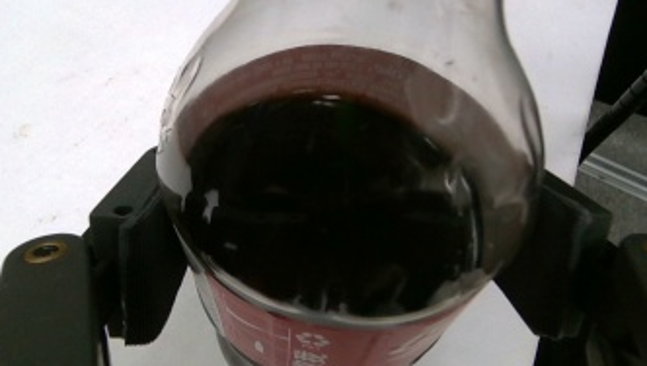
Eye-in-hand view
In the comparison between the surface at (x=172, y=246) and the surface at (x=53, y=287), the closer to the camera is the surface at (x=53, y=287).
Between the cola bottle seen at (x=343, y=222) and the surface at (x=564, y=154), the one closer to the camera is the cola bottle seen at (x=343, y=222).
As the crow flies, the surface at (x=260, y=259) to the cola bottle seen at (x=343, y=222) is 1.5 centimetres.
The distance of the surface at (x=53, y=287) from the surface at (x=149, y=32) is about 27.1 centimetres.
